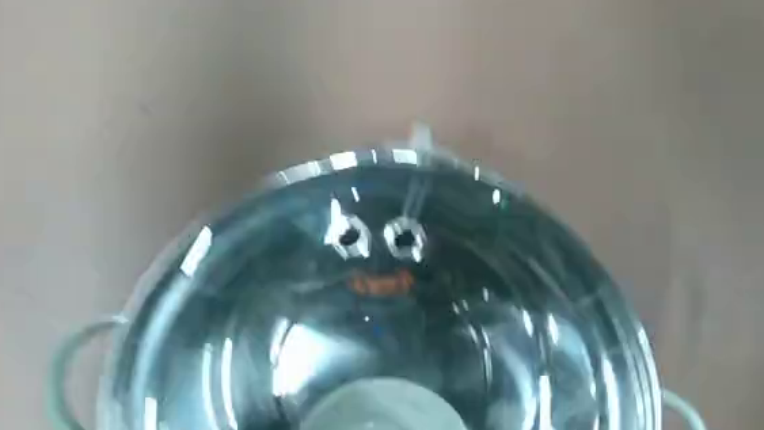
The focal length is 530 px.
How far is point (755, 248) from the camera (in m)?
0.354
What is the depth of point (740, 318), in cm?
35.8
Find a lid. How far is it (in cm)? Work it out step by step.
Position in the image: (369, 328)
Edges: (110, 370), (653, 370)
Size in pixels = 653 - 110 = 543 px
Actual size ≈ 23.0 cm
Depth = focal length · actual size / size in pixels = 530 · 23.0 / 543 = 22.4 cm
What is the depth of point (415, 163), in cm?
22.2
